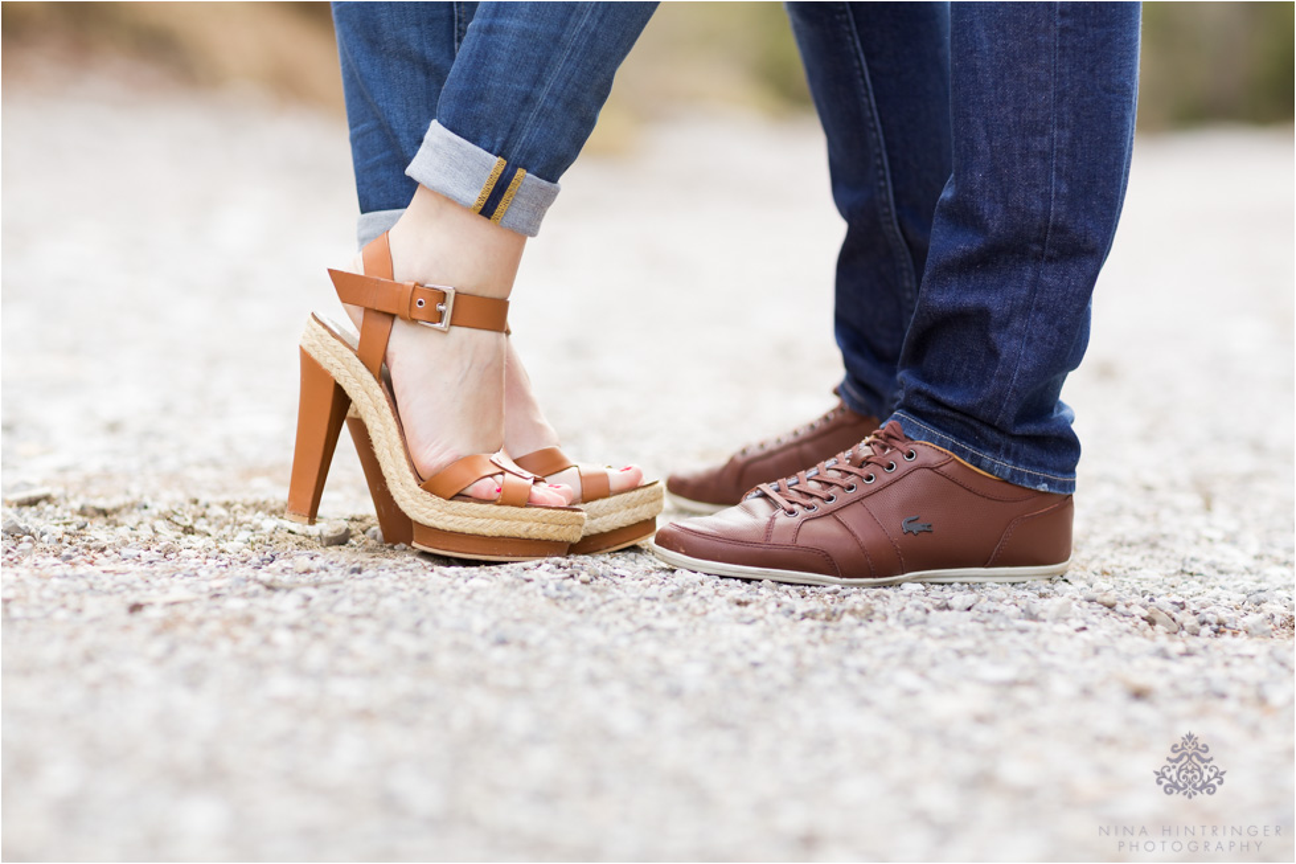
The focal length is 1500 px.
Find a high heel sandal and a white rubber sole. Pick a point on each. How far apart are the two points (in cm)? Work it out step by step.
High heel sandal: at (384, 435), depth ≈ 103.3 cm
White rubber sole: at (854, 582), depth ≈ 102.2 cm
Offset across the image ≈ 33.7 cm
Depth offset = 103.3 − 102.2 = 1.1 cm
Total distance = √(offset across the image² + depth offset²) = √(33.7² + 1.1²) = 33.7 cm
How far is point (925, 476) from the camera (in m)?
1.027
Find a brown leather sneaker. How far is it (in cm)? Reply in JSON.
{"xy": [882, 524], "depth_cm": 102.3}
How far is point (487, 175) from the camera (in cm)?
96.6
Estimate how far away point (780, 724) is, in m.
0.796
